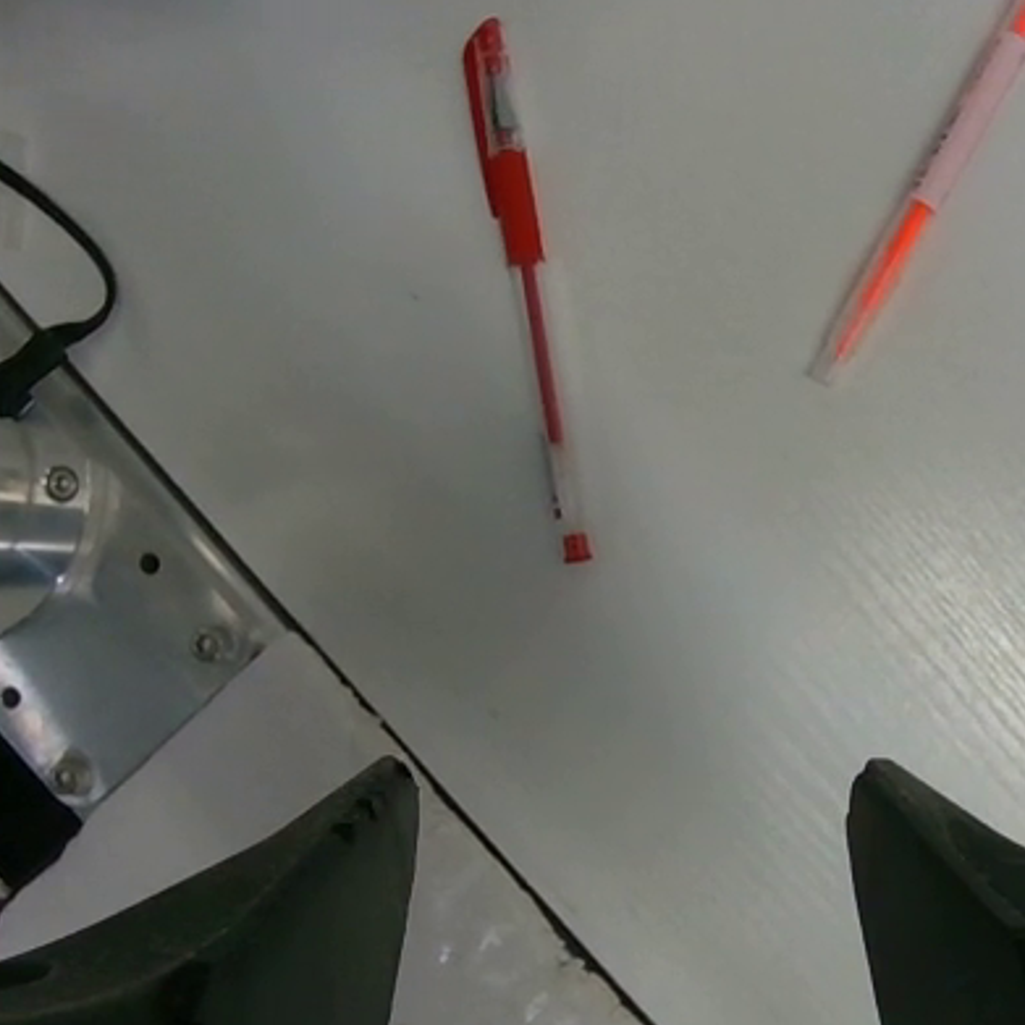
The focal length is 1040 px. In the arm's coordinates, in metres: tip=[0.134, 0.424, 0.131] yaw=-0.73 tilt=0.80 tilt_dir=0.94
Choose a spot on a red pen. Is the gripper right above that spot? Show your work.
Red pen: pixel (502, 142)
Where the gripper would land: (690, 679)
Error right in the image ≈ -0.049 m
Error up in the image ≈ 0.148 m
Image right, in the arm's axes = (cos(yaw), sin(yaw)) = (cos(-0.73), sin(-0.73)) = (0.745, -0.667)
Image up, in the arm's axes = (-sin(yaw), cos(yaw)) = (0.667, 0.745)
Move = error right × image right + error up × image up = -0.049 × (0.745, -0.667) + 0.148 × (0.667, 0.745) = (0.062, 0.143) m
Goal = tip + move = (0.134, 0.424) + (0.062, 0.143) = (0.196, 0.567) m
Length of the move = √(0.062² + 0.143²) = 0.156 m
Lined up (within 0.02 m)? 0.156 ≥ 0.02, so no
